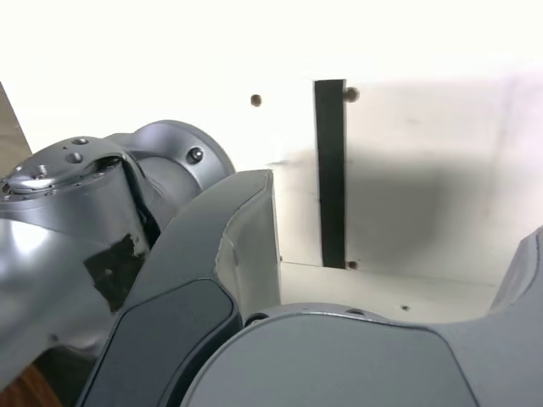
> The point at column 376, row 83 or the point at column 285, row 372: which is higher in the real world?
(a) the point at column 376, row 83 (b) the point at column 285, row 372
(b)
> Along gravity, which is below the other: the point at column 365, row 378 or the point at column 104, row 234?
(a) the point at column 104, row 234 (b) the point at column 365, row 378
(a)
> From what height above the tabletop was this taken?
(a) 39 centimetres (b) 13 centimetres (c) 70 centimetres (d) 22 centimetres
(d)
